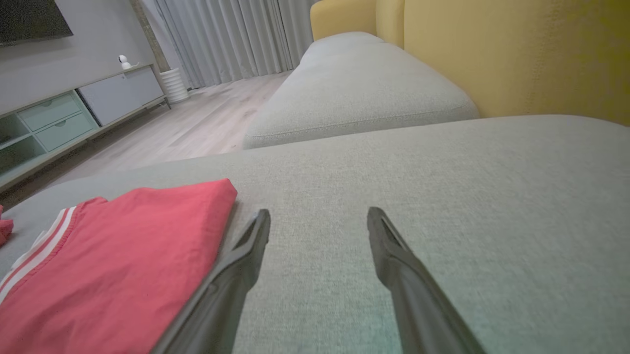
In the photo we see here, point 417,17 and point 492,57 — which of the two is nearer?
point 492,57

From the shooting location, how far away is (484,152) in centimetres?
26.3

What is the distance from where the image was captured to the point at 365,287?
0.158m

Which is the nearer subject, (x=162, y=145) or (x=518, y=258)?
(x=518, y=258)

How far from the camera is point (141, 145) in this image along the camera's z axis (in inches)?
73.07

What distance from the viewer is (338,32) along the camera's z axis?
7.705ft

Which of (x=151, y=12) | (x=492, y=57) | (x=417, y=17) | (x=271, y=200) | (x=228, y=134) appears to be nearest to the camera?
(x=271, y=200)

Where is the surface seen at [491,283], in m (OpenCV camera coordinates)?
(0.108, 0.053, 0.146)

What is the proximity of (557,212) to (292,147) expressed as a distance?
11.98 inches

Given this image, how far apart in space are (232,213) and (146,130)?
2.491 metres

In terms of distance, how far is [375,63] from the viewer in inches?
31.13

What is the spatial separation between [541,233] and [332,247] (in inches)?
5.83

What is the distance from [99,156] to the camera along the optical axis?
1.837 m

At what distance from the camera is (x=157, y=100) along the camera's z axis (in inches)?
99.52

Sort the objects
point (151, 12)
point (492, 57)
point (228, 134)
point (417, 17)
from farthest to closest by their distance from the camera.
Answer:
point (151, 12) > point (228, 134) > point (417, 17) > point (492, 57)

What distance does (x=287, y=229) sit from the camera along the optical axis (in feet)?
0.691

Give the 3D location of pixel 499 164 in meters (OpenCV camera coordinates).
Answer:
(0.184, -0.033, 0.238)

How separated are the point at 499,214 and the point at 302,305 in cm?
16.4

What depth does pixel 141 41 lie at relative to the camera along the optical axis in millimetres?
2661

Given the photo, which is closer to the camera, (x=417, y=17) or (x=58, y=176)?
(x=417, y=17)

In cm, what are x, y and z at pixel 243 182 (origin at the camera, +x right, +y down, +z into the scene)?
(-8.6, -1.8, 29.2)

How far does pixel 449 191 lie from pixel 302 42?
140.42 inches
